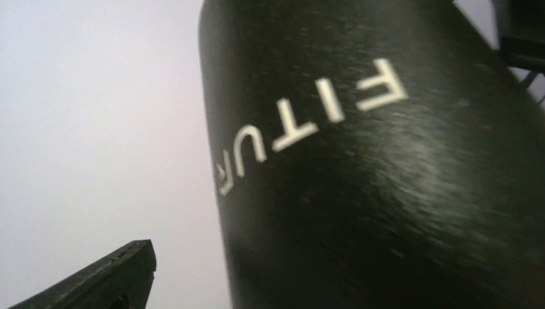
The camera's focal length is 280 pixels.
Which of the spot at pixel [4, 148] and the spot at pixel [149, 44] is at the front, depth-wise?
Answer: spot at pixel [4, 148]
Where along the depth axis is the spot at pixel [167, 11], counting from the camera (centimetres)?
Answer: 41.5
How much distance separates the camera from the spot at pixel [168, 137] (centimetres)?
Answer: 40.8
